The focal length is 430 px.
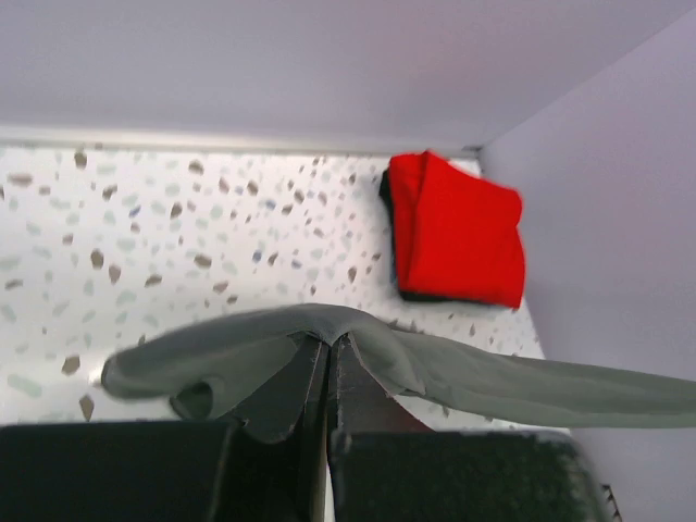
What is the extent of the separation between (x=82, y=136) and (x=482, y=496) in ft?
1.906

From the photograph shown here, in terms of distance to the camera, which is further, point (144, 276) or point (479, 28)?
point (479, 28)

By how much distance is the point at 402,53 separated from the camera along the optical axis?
0.539 m

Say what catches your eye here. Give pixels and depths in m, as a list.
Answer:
- red shirt (459, 239): 0.646 m

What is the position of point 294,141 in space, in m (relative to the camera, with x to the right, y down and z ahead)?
(-0.093, -0.188, 0.649)

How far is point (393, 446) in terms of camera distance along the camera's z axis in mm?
32

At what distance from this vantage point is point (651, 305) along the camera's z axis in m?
0.720

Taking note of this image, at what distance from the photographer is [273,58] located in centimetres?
47.8

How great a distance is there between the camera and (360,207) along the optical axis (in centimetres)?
68.5

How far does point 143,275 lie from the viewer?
18.73 inches

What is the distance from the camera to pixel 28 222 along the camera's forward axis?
43.0 cm

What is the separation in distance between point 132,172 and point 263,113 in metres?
0.187

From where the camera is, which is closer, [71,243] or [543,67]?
[71,243]

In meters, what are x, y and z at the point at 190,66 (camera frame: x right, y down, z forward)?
(-0.178, -0.214, 0.455)

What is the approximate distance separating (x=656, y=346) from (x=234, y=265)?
71.1 centimetres

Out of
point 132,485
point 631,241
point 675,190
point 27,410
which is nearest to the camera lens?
point 132,485

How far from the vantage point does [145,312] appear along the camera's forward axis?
466 mm

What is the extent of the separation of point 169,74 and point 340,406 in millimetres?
486
